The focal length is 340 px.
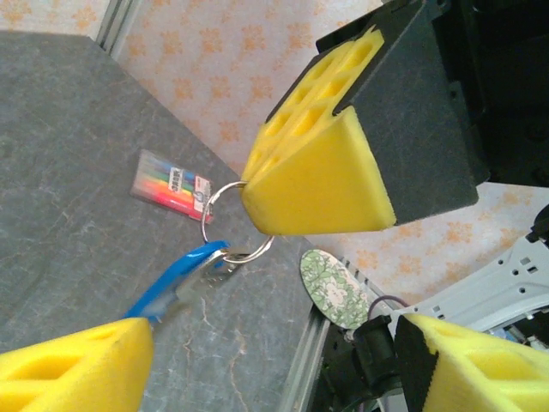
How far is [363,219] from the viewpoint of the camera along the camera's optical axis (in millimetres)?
89

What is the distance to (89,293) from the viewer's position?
1.219 feet

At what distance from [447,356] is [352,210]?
0.04 metres

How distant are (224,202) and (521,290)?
46.0cm

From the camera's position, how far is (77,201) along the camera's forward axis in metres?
0.44

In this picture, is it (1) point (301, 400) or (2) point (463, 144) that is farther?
(1) point (301, 400)

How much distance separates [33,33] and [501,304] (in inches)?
32.75

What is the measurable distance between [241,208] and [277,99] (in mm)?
238

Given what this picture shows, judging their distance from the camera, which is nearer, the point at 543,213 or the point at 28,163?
the point at 543,213

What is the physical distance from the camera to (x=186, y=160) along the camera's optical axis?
646 millimetres

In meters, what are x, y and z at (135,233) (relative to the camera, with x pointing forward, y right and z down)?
(0.462, -0.186, 0.036)

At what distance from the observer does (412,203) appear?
9.1 cm

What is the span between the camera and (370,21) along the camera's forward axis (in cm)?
10.7

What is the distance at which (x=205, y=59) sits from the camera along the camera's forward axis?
0.71 meters

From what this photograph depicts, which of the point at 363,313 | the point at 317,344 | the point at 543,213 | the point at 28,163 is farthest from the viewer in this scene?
the point at 363,313

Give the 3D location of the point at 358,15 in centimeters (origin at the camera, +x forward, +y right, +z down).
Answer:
(59.4, 15.6, -33.9)

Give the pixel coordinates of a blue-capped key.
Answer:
(182, 286)

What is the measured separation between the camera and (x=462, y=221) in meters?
0.66
